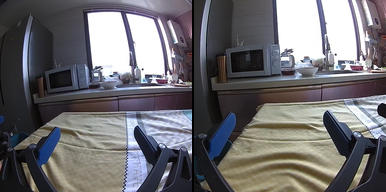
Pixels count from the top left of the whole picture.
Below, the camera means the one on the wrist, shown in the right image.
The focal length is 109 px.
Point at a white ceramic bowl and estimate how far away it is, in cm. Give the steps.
Position in the image: (307, 71)
Edge pixels: (297, 72), (317, 71)
Apparent size = √((317 - 297)² + (72 - 71)²) = 20 px
Real size ≈ 15.4 cm
Depth = focal length · real size / apparent size = 109 · 15.4 / 20 = 83.9 cm
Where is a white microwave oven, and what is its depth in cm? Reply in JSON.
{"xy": [251, 62], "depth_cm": 82.6}
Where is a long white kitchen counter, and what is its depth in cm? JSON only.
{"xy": [260, 80], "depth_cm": 69.8}
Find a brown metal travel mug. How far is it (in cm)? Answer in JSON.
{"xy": [222, 68], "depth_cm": 67.3}
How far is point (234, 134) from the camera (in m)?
0.715
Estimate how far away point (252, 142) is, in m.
0.243
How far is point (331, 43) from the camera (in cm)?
137.2
